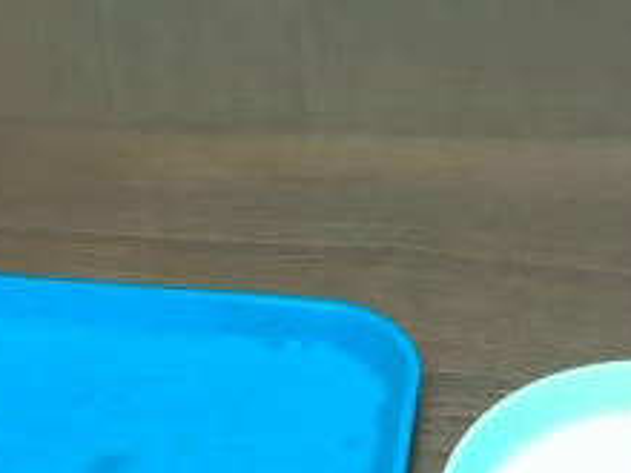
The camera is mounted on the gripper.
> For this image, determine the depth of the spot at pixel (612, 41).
59.1 centimeters.
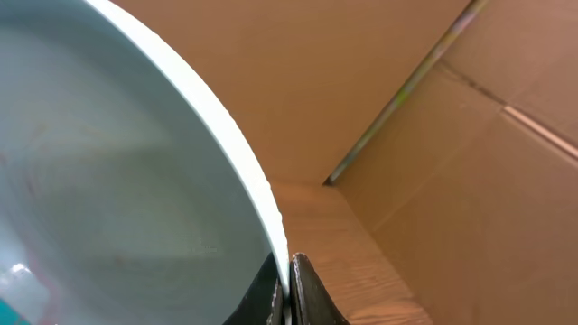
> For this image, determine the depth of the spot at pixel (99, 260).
14.6 centimeters.
